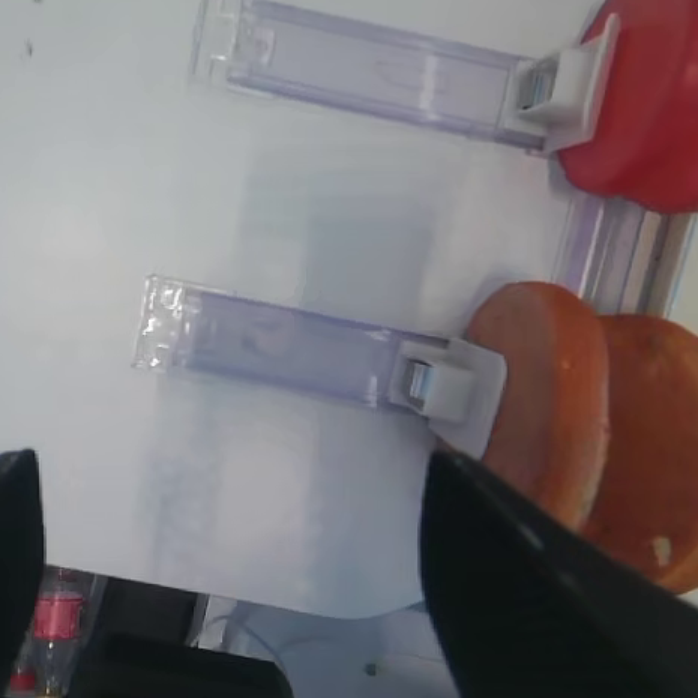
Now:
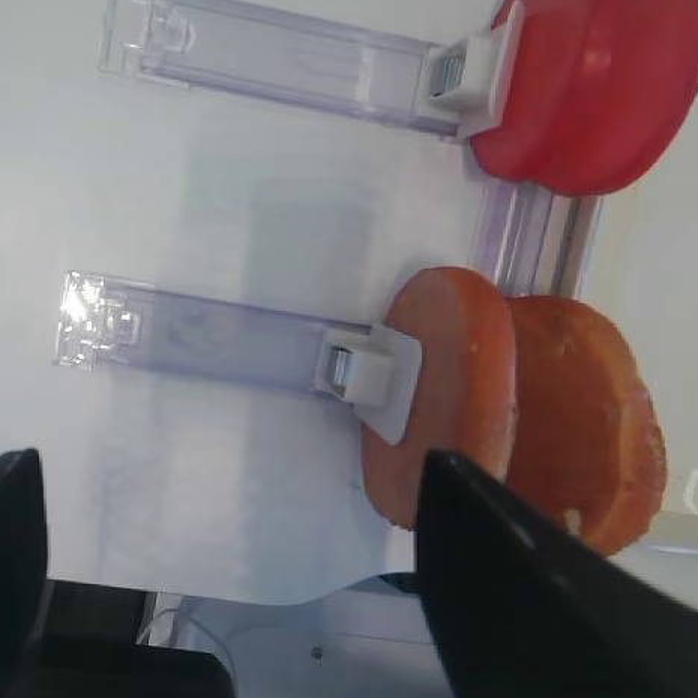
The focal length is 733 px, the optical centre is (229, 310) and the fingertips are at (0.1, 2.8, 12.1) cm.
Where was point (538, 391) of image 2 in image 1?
[628, 411]
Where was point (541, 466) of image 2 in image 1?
[629, 490]
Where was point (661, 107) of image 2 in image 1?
out of view
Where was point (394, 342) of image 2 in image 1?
[474, 357]
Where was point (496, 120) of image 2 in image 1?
[588, 134]
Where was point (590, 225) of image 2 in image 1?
[682, 245]
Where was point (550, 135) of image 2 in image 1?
[646, 150]
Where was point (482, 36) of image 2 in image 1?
[575, 49]
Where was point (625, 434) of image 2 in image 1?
out of view
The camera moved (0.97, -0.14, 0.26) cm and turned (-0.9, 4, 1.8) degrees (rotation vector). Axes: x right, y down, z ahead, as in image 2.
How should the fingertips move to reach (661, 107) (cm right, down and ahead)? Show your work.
Match in image 1: out of view, so can't triangulate
Depth: about 22.7 cm
Right of the camera: about 13.2 cm
Down from the camera: about -6.2 cm
Offset = (right, down, depth) - fingertips = (13.2, -6.2, 22.7) - (0.1, 2.8, 12.1) = (13.1, -9.0, 10.6) cm
If I closed now, would that point be between the fingertips? no
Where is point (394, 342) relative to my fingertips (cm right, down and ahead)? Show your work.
Match in image 1: (474, 357)
Lens distortion: small
Without the rotation = (474, 357) rotated by (0.9, -4, -1.8) degrees = (419, 338)
Parallax in x = 419 - 394 = 25 px
Pixels from centre = 419 - 229 = 190 px
Depth = (focal length * move right - pixels from centre * move ahead) / parallax = (733 * 0.97 - 190 * 0.26) / 25 = (711.01 - 49.4) / 25 = 661.61 / 25 = 26.5 cm
Right of the camera = (x - centre x) * depth / focal length = (394 - 229) * 26.5 / 733 = 6.0 cm
Down from the camera = (y - centre y) * depth / focal length = (342 - 310) * 26.5 / 733 = 1.2 cm
Offset = (right, down, depth) - fingertips = (6.0, 1.2, 26.5) - (0.1, 2.8, 12.1) = (5.9, -1.6, 14.4) cm
If I closed now, would that point be between the fingertips? no
